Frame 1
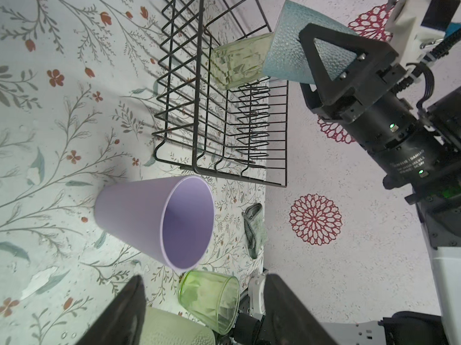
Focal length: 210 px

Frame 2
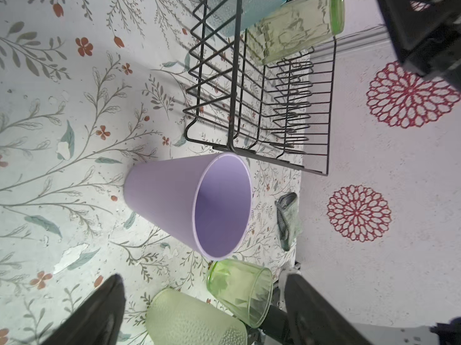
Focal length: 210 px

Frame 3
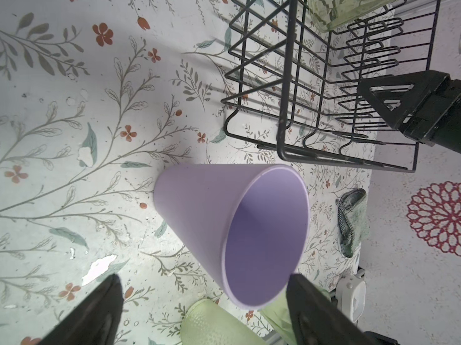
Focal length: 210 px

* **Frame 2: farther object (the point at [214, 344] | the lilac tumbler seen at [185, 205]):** the point at [214, 344]
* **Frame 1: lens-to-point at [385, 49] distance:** 211 millimeters
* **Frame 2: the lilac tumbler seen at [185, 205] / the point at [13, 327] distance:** 180 millimeters
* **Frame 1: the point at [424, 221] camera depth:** 272 millimeters
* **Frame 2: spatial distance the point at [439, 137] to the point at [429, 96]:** 112 millimeters
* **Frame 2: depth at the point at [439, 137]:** 644 millimeters
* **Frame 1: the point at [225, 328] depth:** 355 millimeters
